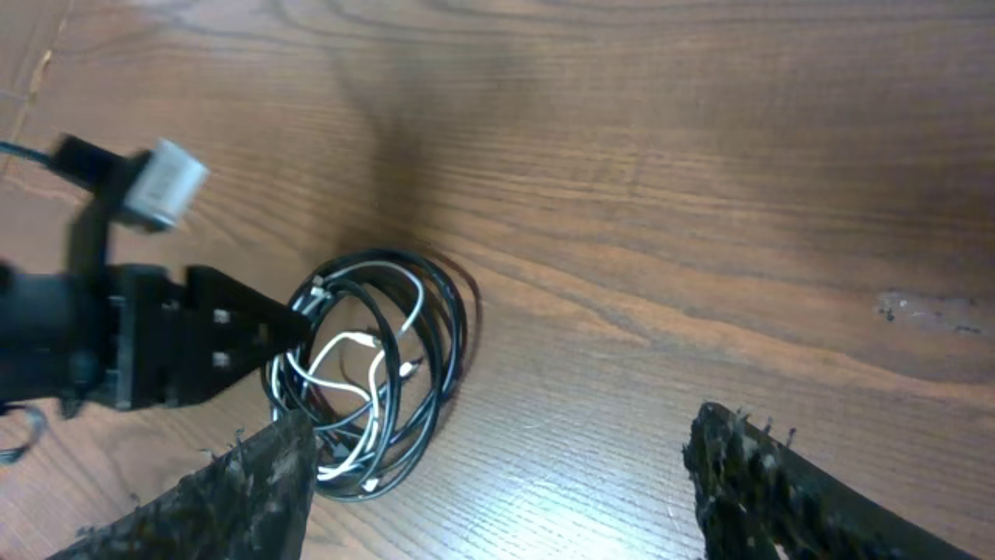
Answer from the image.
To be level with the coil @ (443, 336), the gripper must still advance 22.0 cm.
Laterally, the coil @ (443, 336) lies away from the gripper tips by 3.4 cm left.
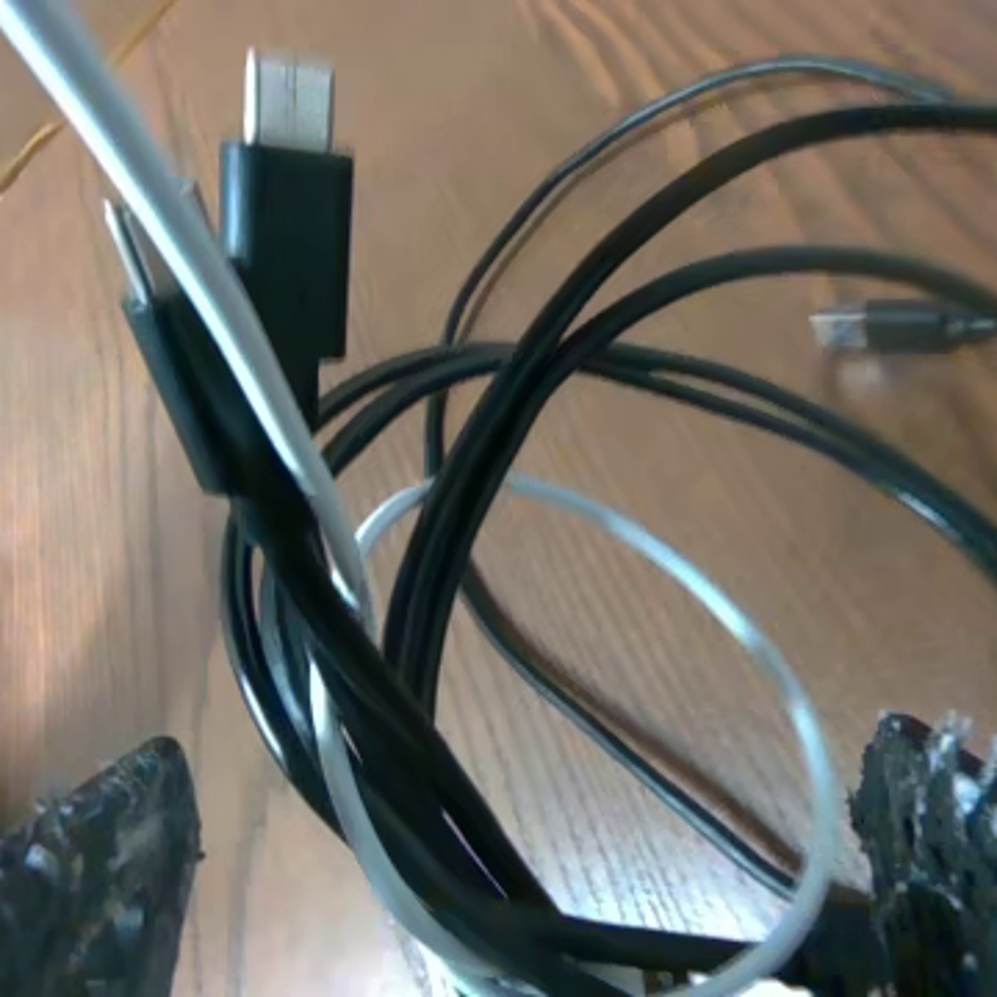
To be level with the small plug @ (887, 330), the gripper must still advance 15.1 cm.
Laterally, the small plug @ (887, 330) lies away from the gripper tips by 9.6 cm right.
